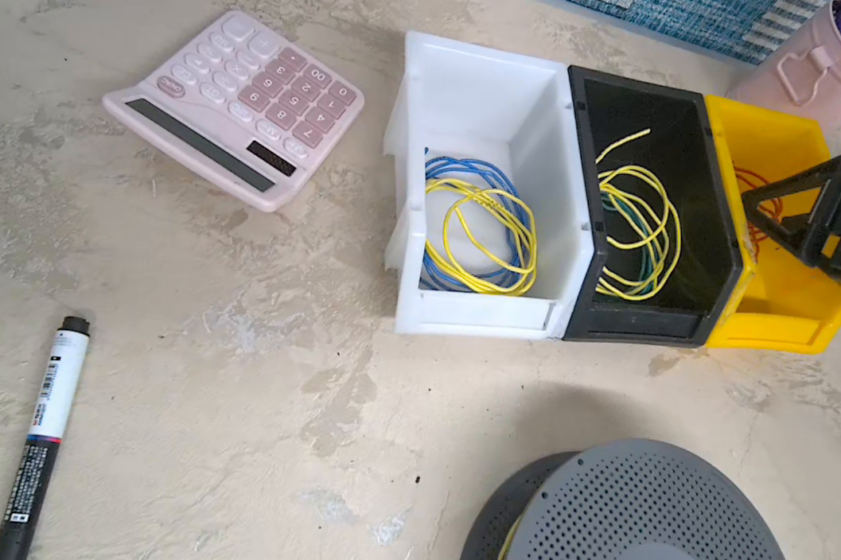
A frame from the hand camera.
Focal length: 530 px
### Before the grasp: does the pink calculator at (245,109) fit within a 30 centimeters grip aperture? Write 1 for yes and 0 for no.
1

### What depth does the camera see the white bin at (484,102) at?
about 39.5 centimeters

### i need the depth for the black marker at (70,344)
about 30.1 centimeters

